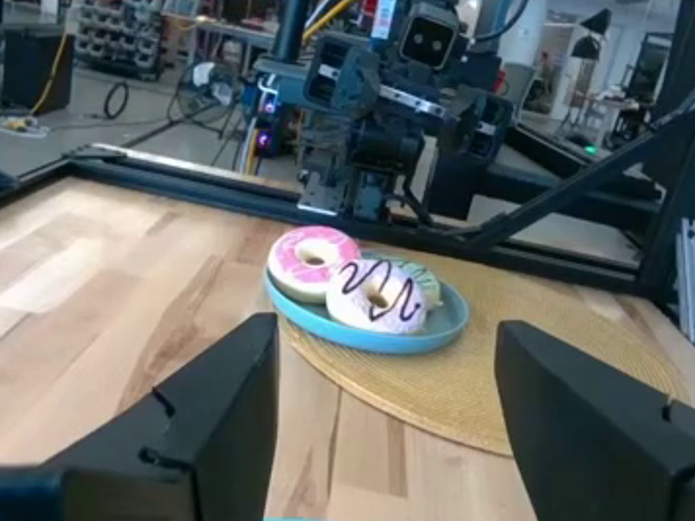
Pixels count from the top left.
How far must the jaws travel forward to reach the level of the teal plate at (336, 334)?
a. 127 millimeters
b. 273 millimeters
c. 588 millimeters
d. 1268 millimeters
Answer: b
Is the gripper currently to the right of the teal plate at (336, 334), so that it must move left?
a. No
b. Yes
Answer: b
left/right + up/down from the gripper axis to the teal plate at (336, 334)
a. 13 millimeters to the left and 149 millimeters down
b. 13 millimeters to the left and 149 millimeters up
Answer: a
